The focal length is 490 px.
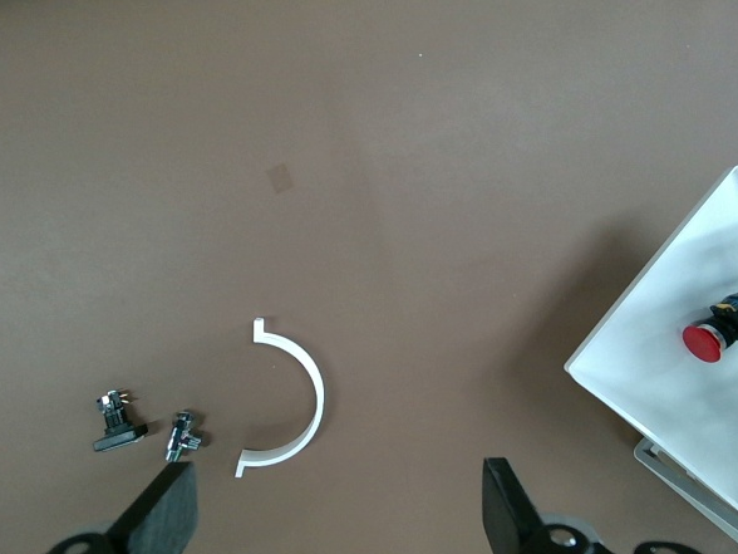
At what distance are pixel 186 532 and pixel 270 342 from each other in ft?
1.451

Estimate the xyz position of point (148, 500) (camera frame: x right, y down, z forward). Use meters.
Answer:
(-0.057, 0.057, 0.123)

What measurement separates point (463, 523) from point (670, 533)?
0.287m

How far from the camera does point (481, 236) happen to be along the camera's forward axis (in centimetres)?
59.3

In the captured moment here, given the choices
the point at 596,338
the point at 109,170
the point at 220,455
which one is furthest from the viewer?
the point at 220,455

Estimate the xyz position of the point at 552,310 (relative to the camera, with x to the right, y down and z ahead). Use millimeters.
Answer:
(231, 43, 607)

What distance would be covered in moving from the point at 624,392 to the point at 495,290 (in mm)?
188

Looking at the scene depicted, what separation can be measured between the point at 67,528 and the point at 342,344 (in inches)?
16.21

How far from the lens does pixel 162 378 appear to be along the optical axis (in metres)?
0.586

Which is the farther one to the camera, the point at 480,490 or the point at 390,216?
the point at 480,490

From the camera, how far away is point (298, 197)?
22.67 inches

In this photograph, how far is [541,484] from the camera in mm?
627

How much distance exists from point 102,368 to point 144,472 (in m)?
0.140

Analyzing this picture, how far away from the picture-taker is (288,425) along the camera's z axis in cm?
60.0

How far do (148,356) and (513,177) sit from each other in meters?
0.490

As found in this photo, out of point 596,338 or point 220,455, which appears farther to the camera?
point 220,455

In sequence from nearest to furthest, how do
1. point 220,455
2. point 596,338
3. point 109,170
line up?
point 596,338 < point 109,170 < point 220,455

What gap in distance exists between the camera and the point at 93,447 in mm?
588

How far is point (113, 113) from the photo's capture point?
0.555m

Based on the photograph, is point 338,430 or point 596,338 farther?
point 338,430

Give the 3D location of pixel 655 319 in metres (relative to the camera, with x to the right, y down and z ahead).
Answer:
(0.277, 0.041, 0.463)

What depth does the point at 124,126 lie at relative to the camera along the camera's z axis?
1.828 ft

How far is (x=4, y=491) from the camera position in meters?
0.587
